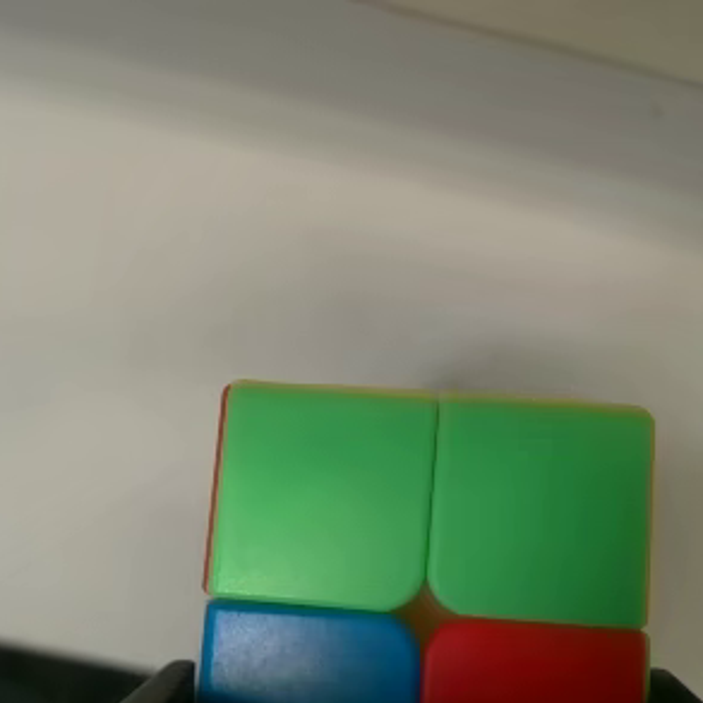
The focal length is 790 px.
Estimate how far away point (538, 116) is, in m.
0.237
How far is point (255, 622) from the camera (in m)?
0.090
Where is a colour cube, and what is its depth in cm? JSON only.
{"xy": [416, 507], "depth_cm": 9.1}
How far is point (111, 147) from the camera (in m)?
0.211
